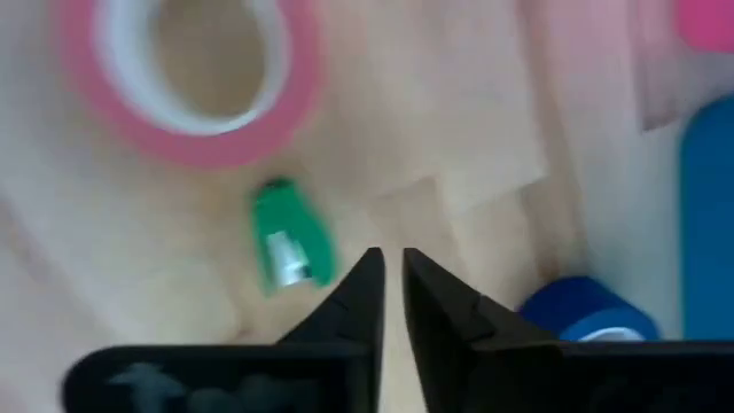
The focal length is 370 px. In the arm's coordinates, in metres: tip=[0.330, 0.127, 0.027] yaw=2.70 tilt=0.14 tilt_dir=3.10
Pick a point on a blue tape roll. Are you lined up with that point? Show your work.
Blue tape roll: at (585, 312)
Where the gripper would land: (382, 226)
Error right in the image: about 0.082 m
Error up in the image: about -0.035 m
Image right, in the arm's axes = (cos(yaw), sin(yaw)) = (cos(2.70), sin(2.70)) = (-0.904, 0.427)
Image up, in the arm's axes = (-sin(yaw), cos(yaw)) = (-0.427, -0.904)
Move = error right * image right + error up * image up = 0.082 * (-0.904, 0.427) + (-0.035) * (-0.427, -0.904) = (-0.059, 0.067) m
Target = tip + move = (0.330, 0.127) + (-0.059, 0.067) = (0.271, 0.194) m
Length of the move = sqrt((-0.059)^2 + 0.067^2) = 0.089 m
Lined up (within 0.02 m)? 0.089 >= 0.02, so no
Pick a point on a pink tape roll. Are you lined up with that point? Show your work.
Pink tape roll: at (188, 79)
Where the gripper would land: (382, 226)
Error right in the image: about -0.061 m
Error up in the image: about 0.053 m
Image right, in the arm's axes = (cos(yaw), sin(yaw)) = (cos(2.70), sin(2.70)) = (-0.904, 0.427)
Image up, in the arm's axes = (-sin(yaw), cos(yaw)) = (-0.427, -0.904)
Move = error right * image right + error up * image up = -0.061 * (-0.904, 0.427) + 0.053 * (-0.427, -0.904) = (0.033, -0.074) m
Target = tip + move = (0.330, 0.127) + (0.033, -0.074) = (0.363, 0.053) m
Length of the move = sqrt(0.033^2 + (-0.074)^2) = 0.081 m
Lined up (within 0.02 m)? 0.081 >= 0.02, so no
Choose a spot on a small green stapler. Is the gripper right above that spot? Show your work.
Small green stapler: at (287, 240)
Where the gripper would land: (382, 226)
Error right in the image: about -0.034 m
Error up in the image: about 0.002 m
Image right, in the arm's axes = (cos(yaw), sin(yaw)) = (cos(2.70), sin(2.70)) = (-0.904, 0.427)
Image up, in the arm's axes = (-sin(yaw), cos(yaw)) = (-0.427, -0.904)
Move = error right * image right + error up * image up = -0.034 * (-0.904, 0.427) + 0.002 * (-0.427, -0.904) = (0.030, -0.016) m
Target = tip + move = (0.330, 0.127) + (0.030, -0.016) = (0.360, 0.111) m
Length of the move = sqrt(0.030^2 + (-0.016)^2) = 0.034 m
Lined up (within 0.02 m)? 0.034 >= 0.02, so no
